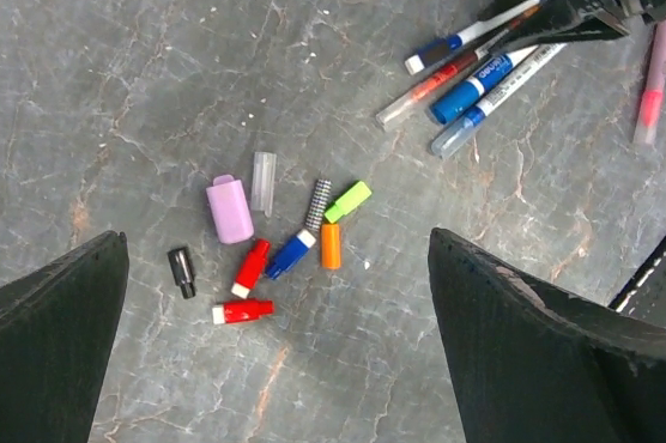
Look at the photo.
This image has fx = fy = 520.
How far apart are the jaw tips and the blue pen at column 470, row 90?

25.6 cm

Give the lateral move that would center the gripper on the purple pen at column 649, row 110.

right 27.0 cm

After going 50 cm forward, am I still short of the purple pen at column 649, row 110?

no

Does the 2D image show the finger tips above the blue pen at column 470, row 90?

no

